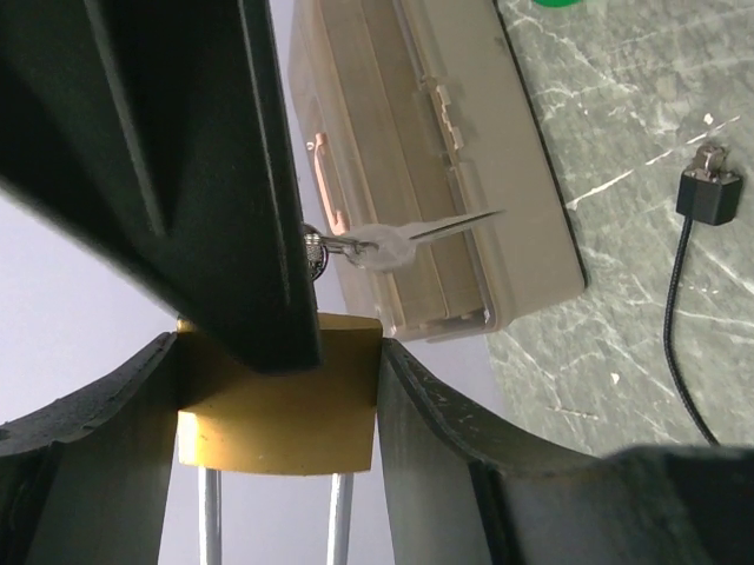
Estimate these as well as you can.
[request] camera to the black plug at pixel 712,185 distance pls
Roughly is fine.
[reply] 13 inches
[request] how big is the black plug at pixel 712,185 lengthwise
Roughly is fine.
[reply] 2 inches
